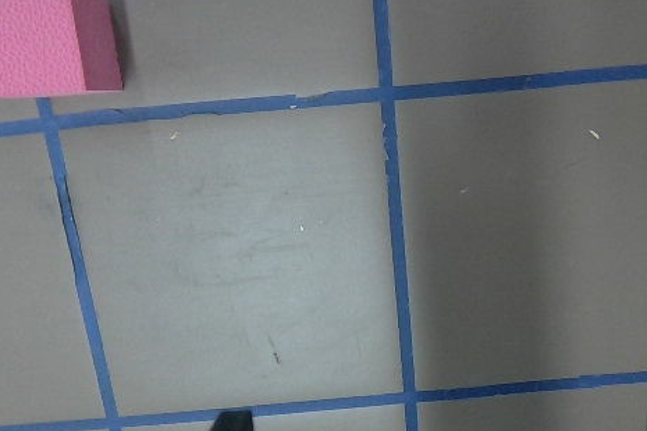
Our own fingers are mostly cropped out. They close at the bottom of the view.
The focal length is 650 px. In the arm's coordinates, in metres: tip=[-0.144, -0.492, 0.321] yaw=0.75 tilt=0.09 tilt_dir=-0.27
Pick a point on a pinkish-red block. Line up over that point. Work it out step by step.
Pinkish-red block: at (45, 39)
Where the gripper would land: (408, 188)
Offset right in the picture ≈ -0.217 m
Offset up in the picture ≈ 0.106 m
Picture right, in the arm's axes = (cos(yaw), sin(yaw)) = (cos(0.75), sin(0.75)) = (0.732, 0.682)
Picture up, in the arm's axes = (-sin(yaw), cos(yaw)) = (-0.682, 0.732)
Move = offset right × picture right + offset up × picture up = -0.217 × (0.732, 0.682) + 0.106 × (-0.682, 0.732) = (-0.231, -0.070) m
New position = tip + move = (-0.144, -0.492) + (-0.231, -0.070) = (-0.375, -0.562) m
Distance to move = √((-0.231)² + (-0.070)²) = 0.241 m
Lined up before the move (within 0.02 m)? 0.241 ≥ 0.02, so no
